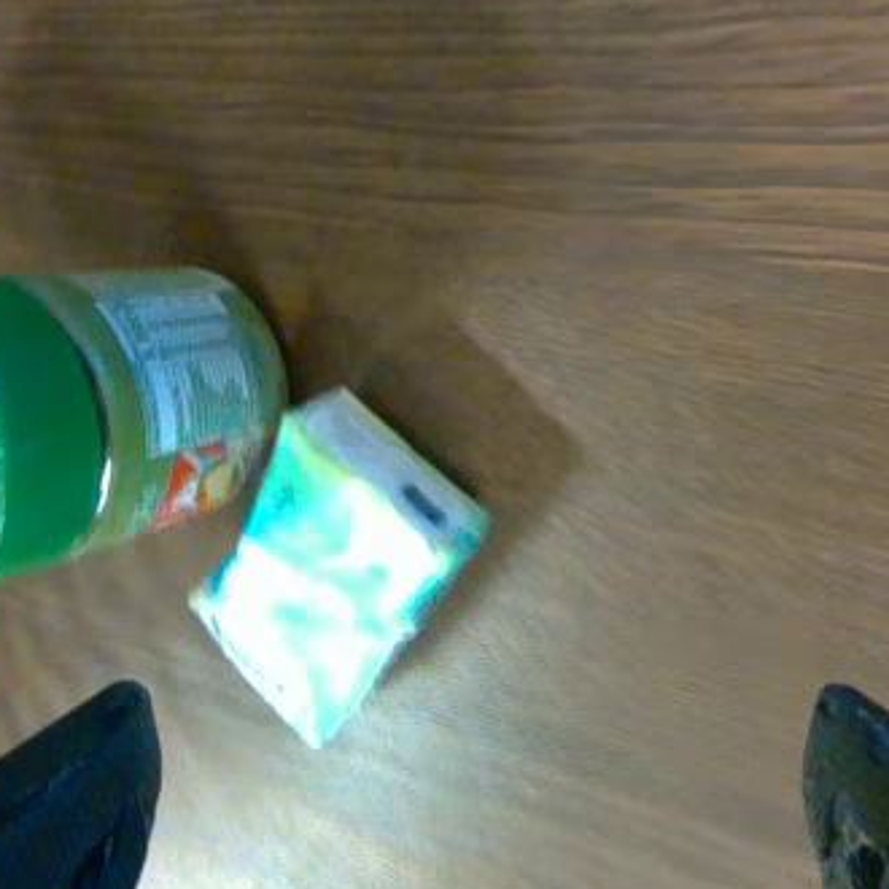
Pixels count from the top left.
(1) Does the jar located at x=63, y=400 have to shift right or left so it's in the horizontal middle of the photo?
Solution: right
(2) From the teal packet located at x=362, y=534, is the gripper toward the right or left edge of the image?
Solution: right
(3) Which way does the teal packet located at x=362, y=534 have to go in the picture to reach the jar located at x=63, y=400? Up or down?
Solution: up
